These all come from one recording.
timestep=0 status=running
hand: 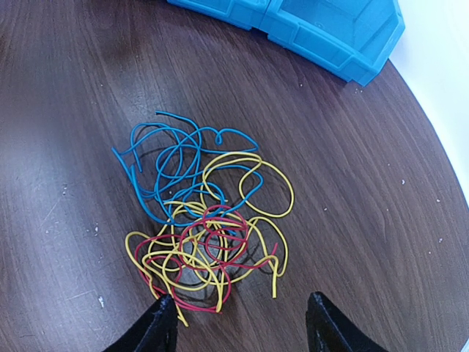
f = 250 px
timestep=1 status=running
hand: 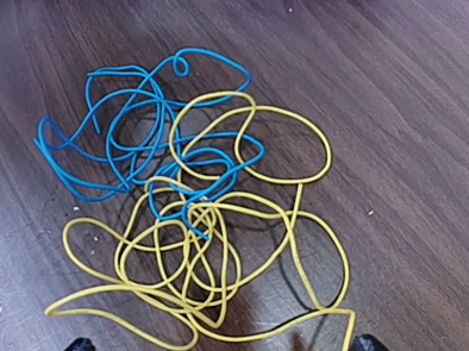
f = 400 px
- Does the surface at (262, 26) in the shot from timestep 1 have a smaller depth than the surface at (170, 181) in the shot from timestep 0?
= No.
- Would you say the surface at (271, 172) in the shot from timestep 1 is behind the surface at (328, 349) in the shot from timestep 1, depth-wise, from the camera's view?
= Yes.
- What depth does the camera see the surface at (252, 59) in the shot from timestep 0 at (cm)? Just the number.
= 27.6
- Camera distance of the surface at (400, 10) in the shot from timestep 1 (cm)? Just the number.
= 26.1
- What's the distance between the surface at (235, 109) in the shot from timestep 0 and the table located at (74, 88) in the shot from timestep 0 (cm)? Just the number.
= 17.7
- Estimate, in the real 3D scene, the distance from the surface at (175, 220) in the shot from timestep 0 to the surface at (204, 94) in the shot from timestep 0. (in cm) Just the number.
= 13.0
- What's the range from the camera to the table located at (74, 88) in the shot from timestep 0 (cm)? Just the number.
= 21.4
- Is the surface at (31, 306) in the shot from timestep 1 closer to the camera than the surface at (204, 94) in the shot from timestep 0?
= Yes.
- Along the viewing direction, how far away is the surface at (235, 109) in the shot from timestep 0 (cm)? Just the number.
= 24.8
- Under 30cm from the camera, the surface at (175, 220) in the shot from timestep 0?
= Yes.
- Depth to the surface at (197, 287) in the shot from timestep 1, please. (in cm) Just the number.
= 19.8
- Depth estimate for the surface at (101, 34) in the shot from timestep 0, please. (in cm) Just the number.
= 24.3
